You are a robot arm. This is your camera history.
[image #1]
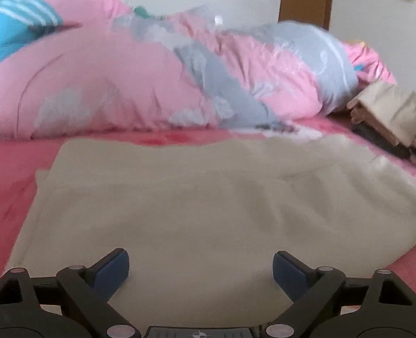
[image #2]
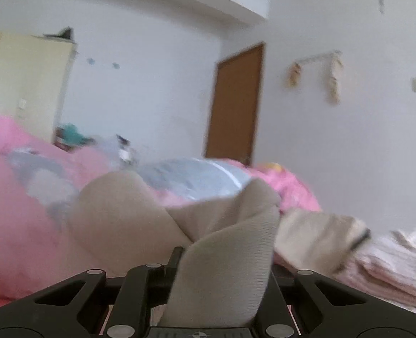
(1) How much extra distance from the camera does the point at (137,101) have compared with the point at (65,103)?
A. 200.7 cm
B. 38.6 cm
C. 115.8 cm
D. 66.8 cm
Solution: B.
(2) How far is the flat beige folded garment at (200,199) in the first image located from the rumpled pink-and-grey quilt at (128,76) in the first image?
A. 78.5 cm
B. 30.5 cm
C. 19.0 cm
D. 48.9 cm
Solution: B.
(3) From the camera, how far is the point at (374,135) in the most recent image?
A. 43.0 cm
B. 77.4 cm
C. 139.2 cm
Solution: C.
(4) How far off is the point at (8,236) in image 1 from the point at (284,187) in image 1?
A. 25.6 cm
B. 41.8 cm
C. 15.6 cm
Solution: A.
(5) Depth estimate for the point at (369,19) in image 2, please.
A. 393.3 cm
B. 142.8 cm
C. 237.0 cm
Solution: B.
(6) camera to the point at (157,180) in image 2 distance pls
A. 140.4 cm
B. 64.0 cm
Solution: B.
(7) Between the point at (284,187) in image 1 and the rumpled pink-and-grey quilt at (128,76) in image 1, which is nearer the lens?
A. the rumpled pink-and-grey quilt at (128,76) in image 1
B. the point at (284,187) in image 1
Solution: B.
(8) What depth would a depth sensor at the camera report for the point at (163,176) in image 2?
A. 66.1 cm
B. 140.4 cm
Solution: A.
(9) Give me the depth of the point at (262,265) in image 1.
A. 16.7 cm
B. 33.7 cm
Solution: A.
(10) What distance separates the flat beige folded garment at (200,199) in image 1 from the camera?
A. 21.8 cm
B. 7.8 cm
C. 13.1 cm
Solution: A.
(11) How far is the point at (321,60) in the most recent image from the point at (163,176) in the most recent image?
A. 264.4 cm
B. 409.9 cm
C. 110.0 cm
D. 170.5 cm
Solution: D.
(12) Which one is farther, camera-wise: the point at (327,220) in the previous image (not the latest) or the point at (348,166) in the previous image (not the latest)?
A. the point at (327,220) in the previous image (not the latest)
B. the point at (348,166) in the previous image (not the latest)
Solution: B.
